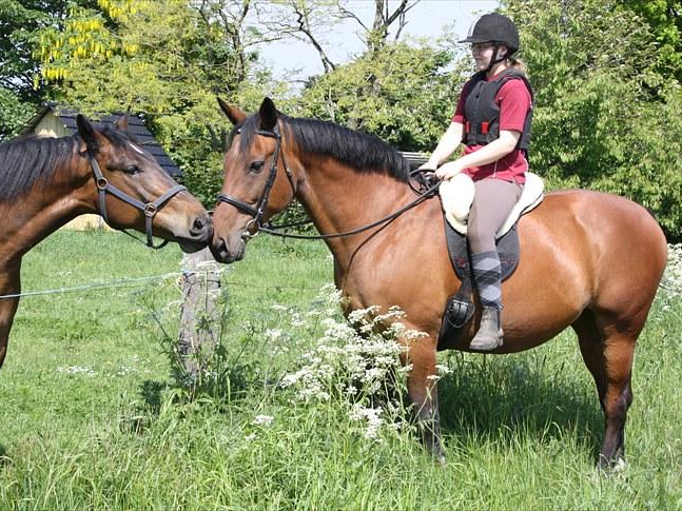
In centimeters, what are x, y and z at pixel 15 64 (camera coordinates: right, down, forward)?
(-1769, -1036, 4369)

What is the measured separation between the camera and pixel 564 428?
18.7 feet

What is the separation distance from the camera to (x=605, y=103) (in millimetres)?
20893

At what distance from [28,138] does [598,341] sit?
4049mm

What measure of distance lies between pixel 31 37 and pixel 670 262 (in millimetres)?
39669

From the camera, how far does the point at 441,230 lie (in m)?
5.08

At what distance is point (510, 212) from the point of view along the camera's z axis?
5.08 m

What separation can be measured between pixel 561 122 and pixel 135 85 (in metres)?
14.8

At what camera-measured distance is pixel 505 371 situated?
627 cm

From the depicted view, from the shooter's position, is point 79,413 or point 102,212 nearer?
point 102,212

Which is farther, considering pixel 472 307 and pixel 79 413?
pixel 79 413

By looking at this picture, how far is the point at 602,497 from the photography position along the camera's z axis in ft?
14.1

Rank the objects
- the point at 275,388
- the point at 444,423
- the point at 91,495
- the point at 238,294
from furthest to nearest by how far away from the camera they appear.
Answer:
1. the point at 238,294
2. the point at 444,423
3. the point at 275,388
4. the point at 91,495

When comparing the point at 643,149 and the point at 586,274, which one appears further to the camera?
the point at 643,149

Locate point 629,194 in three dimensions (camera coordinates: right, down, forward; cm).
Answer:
(834, -177, 2320)

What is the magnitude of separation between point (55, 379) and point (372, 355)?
4.01 meters

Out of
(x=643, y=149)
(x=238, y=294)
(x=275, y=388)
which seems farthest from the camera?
(x=643, y=149)

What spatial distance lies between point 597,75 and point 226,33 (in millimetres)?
13153

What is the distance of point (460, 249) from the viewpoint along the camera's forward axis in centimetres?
498

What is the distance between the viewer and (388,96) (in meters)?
28.4

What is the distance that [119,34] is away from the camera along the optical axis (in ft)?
116

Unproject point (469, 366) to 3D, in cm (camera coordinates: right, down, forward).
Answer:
(107, 92, 670)

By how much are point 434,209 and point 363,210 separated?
47 centimetres
